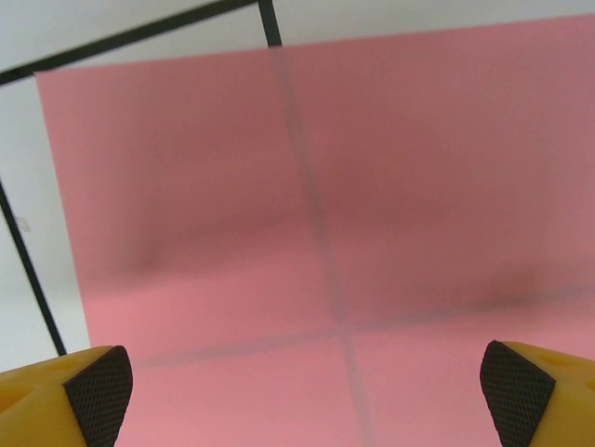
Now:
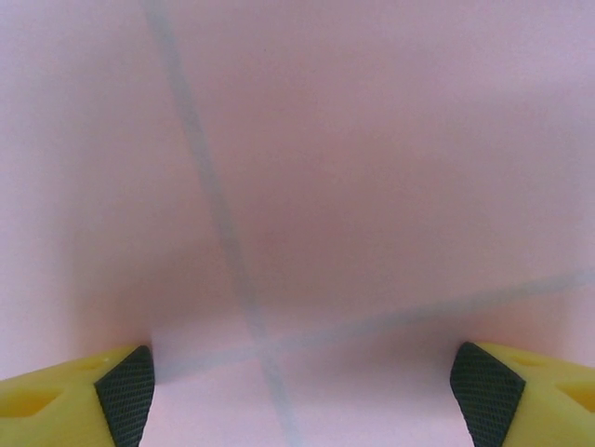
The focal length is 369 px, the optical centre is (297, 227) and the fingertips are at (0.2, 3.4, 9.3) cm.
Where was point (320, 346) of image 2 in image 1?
[390, 331]
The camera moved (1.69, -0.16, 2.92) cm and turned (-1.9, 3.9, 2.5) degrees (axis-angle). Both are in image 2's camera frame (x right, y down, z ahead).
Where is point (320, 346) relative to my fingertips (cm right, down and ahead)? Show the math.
In image 1: (390, 331)
Lens distortion: small
Corrected for the turn = (390, 331) rotated by (1.9, -3.9, -2.5) degrees = (367, 313)
Parallax in x = 367 − 320 = 47 px
Pixels from centre = 367 − 297 = 70 px
Depth = (focal length × move right − pixels from centre × move ahead) ÷ parallax = (369 × 1.69 − 70 × 2.92) ÷ 47 = (623.61 − 204.4) ÷ 47 = 419.21 ÷ 47 = 8.9 cm
Right of the camera = (x − centre x) × depth ÷ focal length = (320 − 297) × 8.9 ÷ 369 = 0.6 cm
Down from the camera = (y − centre y) × depth ÷ focal length = (346 − 227) × 8.9 ÷ 369 = 2.9 cm
Offset = (right, down, depth) − fingertips = (0.6, 2.9, 8.9) − (0.2, 3.4, 9.3) = (0.4, -0.5, -0.4) cm
If I closed now, would that point be between the fingertips? yes
